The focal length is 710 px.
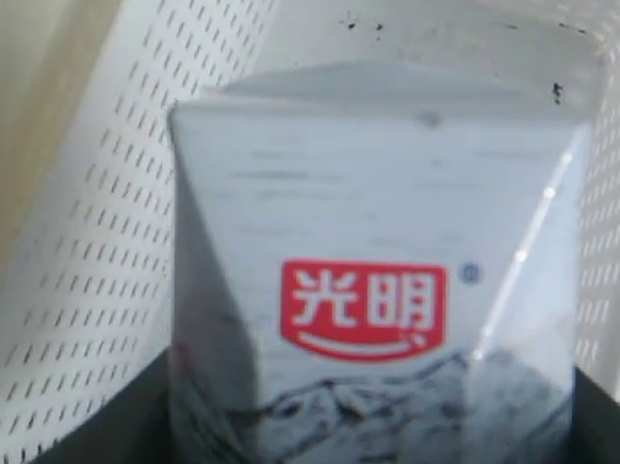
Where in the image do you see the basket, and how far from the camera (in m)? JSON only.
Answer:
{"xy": [330, 26], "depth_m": 0.270}

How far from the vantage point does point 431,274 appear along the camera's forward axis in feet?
0.247

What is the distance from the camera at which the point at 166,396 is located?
0.311ft

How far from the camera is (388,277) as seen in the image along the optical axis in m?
0.076

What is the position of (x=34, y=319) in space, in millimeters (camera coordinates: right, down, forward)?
(-71, 23, 194)

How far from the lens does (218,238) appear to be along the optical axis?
7.8 centimetres

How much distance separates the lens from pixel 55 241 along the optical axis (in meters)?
0.192

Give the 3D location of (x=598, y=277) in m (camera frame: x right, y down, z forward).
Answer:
(0.076, 0.012, 0.185)

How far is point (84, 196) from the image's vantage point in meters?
0.197

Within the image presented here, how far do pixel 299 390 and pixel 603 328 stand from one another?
116 millimetres

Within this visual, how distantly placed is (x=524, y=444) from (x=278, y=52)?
0.216 m

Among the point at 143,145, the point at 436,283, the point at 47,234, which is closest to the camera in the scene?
the point at 436,283

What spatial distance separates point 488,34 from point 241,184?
0.207 m

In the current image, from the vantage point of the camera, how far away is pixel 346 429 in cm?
7.6

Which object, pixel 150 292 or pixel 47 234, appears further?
pixel 150 292

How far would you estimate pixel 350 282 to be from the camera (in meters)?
0.076

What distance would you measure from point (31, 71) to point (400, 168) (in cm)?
14.9

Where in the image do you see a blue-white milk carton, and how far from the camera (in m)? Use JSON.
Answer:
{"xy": [375, 345], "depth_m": 0.076}

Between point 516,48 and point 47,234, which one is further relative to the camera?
point 516,48
